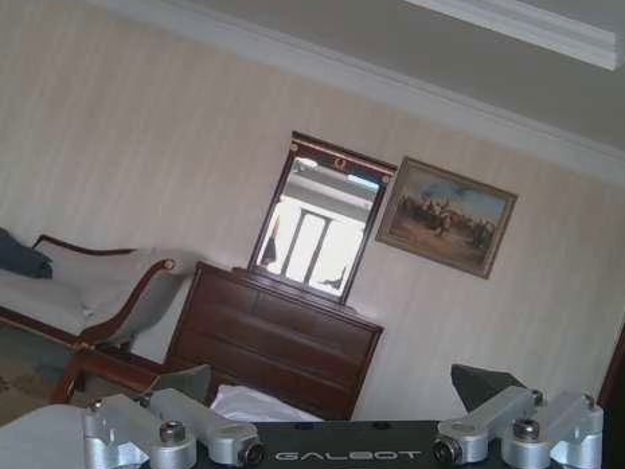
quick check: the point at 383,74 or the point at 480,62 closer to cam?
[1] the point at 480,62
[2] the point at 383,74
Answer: [1]
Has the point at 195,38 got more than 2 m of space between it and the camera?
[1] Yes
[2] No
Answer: [1]
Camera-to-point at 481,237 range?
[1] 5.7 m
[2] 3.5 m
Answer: [2]
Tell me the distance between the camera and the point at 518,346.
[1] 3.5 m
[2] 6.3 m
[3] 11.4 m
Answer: [1]
